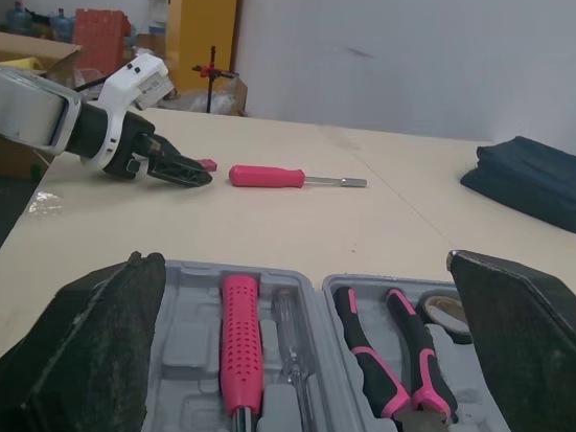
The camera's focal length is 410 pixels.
Input: Which of the two, the thin screwdriver located at (x=290, y=338) or the spot at (x=365, y=254), is further from the camera? Reply in plain English.
Output: I think the spot at (x=365, y=254).
Input: What depth does the camera see the spot at (x=242, y=344) at? A rough figure will do. Reply in plain English.
Output: 22 cm or so.
Input: What's the range from the camera to the spot at (x=288, y=180)? A rough figure will do. Reply in plain English.
Output: It's about 47 cm away.
Input: What is the distance between the camera and the spot at (x=329, y=289)? A rough figure will do. Reply in plain English.
Output: I'd say 28 cm.
Input: What is the distance between the camera and the spot at (x=229, y=421)? A rough figure will do. Reply in plain English.
Output: 19 cm from the camera.
Input: depth of the spot at (x=434, y=360)
A rough figure will do. Reply in plain English.
Output: Somewhere near 24 cm.
Input: Distance between the thin screwdriver located at (x=290, y=338) and the spot at (x=329, y=289) please
A rough figure will do. Reply in plain English.
Output: Looks like 6 cm.
Input: What's the depth of the spot at (x=104, y=221) in this frame? A rough figure will do. Reply in plain English.
Output: Looks like 34 cm.
